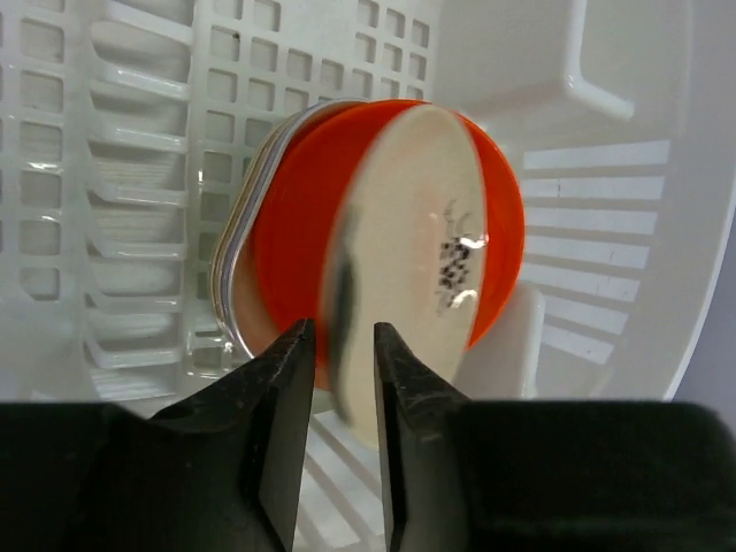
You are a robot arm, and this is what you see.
Query: Give me the depth of the red-orange plate at (289, 230). Roughly is fine.
Result: Estimated at 0.20 metres.
Query: Find the real distance, not the image one, between the red-orange plate at (289, 230) and the surface at (306, 276). Roughly is fine.
Result: It's about 0.02 metres.
Query: Please verify whether the lens is less than 0.1 metres from the surface at (85, 207).
Result: No
Query: Let me know the depth of the cream plate at (426, 289). Roughly is fine.
Result: Estimated at 0.24 metres.
Query: Along the viewing direction, how far away is the surface at (253, 418)? Roughly is fine.
Result: It's roughly 0.07 metres from the lens.
